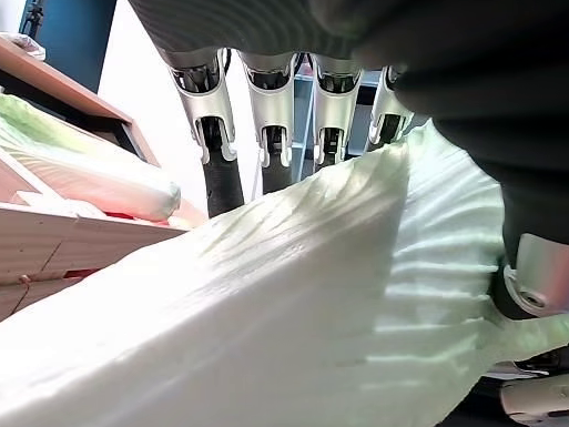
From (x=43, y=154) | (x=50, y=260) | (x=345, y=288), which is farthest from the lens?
(x=43, y=154)

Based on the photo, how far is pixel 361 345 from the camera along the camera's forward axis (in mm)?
90

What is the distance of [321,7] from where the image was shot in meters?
0.066

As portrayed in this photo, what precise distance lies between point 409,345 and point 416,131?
3.32 inches

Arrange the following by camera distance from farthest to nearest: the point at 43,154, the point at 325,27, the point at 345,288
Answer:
the point at 43,154
the point at 345,288
the point at 325,27

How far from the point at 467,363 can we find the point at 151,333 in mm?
86

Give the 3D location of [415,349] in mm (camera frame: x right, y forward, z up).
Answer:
(36, 92, -38)

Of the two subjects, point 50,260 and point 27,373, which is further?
point 50,260

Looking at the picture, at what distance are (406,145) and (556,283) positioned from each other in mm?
70

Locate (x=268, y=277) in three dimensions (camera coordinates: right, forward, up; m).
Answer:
(-0.004, 0.092, -0.017)

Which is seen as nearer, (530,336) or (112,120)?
(530,336)

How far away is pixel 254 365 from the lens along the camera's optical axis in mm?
84

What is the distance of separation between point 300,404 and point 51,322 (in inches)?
2.61

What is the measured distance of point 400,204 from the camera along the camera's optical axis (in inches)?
4.30

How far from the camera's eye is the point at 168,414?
0.076 metres

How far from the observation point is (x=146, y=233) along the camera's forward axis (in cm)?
48.0

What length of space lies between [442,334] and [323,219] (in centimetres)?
4.8

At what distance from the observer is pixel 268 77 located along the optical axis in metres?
0.122

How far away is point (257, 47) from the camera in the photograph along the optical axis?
0.087 metres

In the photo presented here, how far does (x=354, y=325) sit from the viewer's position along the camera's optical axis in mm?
92

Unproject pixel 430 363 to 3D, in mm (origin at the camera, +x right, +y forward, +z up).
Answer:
(41, 92, -42)

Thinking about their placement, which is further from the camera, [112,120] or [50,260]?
[112,120]

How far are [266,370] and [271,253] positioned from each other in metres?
0.031
